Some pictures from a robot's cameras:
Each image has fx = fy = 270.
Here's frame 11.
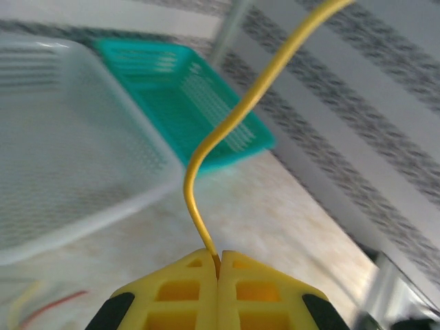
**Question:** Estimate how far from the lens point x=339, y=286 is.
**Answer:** 21.3 in.

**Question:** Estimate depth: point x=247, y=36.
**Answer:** 30.2 in.

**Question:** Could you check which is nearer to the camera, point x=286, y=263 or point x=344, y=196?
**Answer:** Point x=286, y=263.

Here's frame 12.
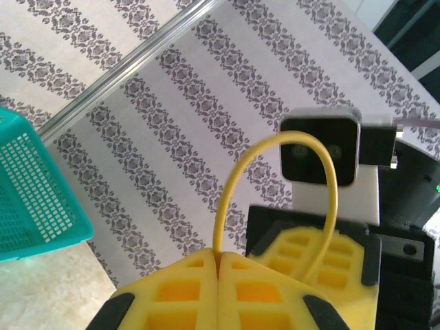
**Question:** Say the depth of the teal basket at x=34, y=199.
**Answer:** 23.2 in.

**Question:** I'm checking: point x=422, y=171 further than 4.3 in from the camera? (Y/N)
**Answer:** Y.

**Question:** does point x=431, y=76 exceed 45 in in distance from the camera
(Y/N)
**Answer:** Y.

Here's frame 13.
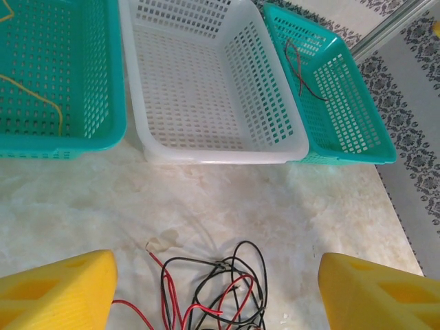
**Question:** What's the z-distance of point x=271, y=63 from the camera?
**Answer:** 18.5 in.

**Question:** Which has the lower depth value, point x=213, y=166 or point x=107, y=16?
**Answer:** Point x=107, y=16.

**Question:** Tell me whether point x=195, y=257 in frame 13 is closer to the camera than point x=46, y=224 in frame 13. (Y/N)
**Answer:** N.

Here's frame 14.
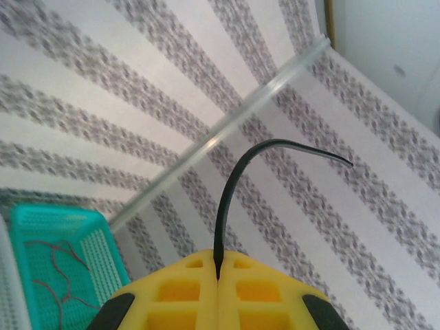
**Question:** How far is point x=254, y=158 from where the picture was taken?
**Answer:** 32.4 in.

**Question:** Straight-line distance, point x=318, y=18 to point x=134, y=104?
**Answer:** 21.3 in.

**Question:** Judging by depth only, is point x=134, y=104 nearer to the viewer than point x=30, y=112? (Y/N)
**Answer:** N.

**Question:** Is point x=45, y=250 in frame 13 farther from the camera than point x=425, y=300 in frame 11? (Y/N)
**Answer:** N.

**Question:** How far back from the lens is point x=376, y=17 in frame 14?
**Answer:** 42.7 in.

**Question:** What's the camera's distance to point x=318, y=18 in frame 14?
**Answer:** 28.7 in.

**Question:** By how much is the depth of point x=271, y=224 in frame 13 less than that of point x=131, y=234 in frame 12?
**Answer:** 12.3 in.

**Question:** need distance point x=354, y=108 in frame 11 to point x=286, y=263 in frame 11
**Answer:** 15.6 in.

